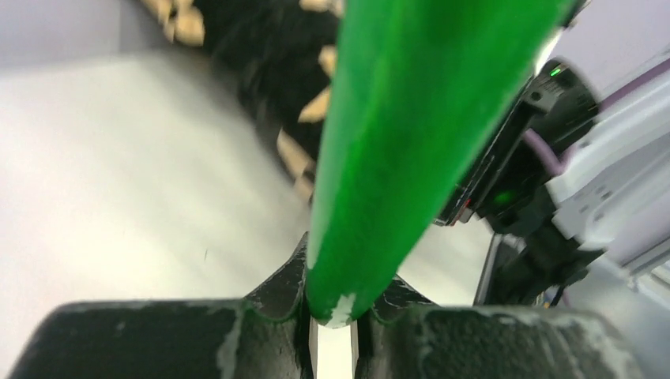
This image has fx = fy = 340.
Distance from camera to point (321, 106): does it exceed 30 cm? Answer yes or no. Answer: yes
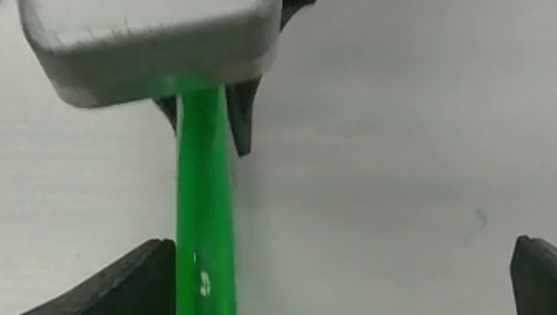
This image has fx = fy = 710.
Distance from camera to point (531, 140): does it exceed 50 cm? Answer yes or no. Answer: no
